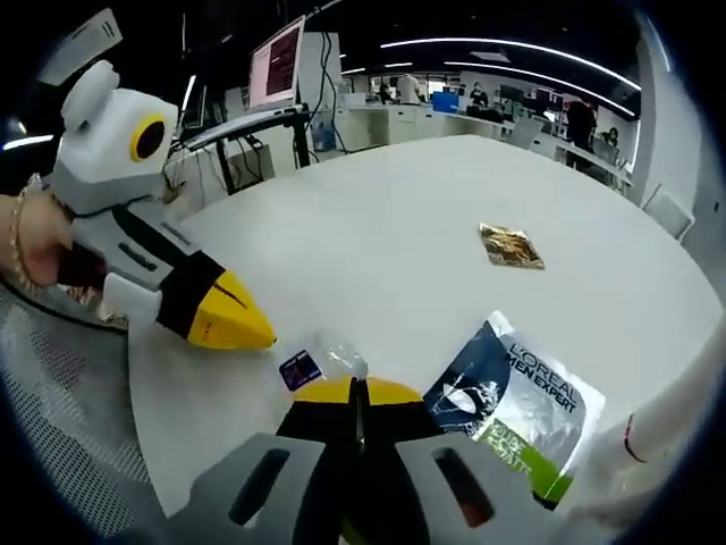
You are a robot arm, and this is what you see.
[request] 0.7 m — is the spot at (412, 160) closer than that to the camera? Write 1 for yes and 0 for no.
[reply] 1
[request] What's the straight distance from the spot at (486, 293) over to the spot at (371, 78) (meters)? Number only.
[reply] 5.996
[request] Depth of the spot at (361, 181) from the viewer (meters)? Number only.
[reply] 0.369
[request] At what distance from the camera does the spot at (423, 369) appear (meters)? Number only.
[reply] 0.131
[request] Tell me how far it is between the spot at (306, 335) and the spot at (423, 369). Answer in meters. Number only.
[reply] 0.079
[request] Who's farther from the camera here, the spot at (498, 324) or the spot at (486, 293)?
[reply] spot at (486, 293)
